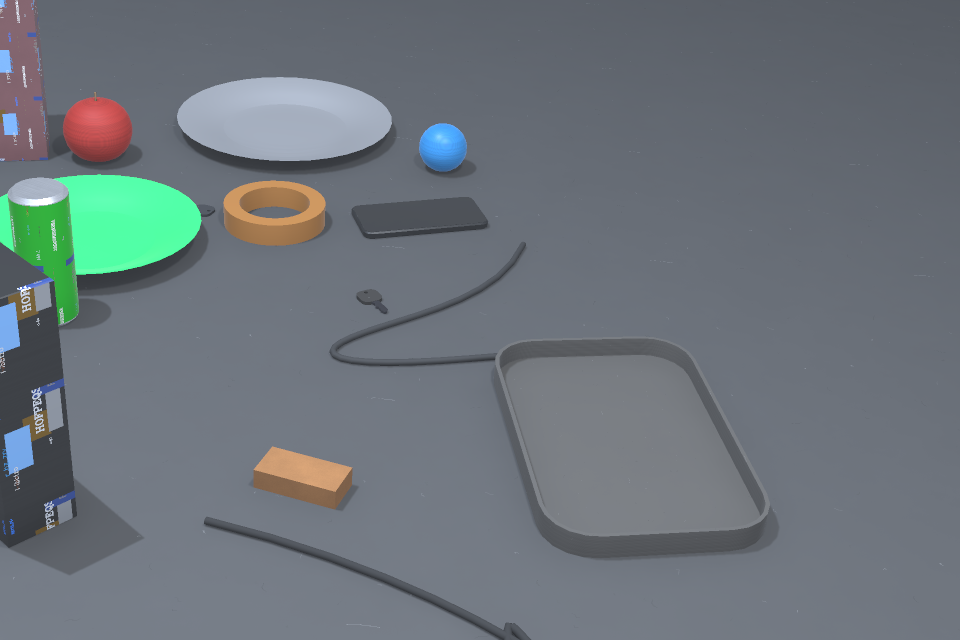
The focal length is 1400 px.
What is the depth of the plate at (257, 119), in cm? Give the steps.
Physical size ≈ 26.0 cm
Opposite edges: (177, 119), (390, 119)
Size in pixels = 390 - 177 = 213 px
Distance from the camera = focal length * physical size / size in pixels = 1400 * 26.0 / 213 = 170.9 cm
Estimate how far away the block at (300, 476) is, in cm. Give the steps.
Physical size ≈ 7.6 cm
Opposite edges: (257, 465), (347, 489)
Size in pixels = sqrt((347 - 257)^2 + (489 - 465)^2) = 93 px
Distance from the camera = focal length * physical size / size in pixels = 1400 * 7.6 / 93 = 114.4 cm
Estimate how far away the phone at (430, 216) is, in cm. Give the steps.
Physical size ≈ 14.4 cm
Opposite edges: (356, 222), (482, 212)
Size in pixels = sqrt((482 - 356)^2 + (222 - 212)^2) = 126 px
Distance from the camera = focal length * physical size / size in pixels = 1400 * 14.4 / 126 = 160.0 cm
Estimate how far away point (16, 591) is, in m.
1.012
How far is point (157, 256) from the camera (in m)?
1.415
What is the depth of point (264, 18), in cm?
209.5
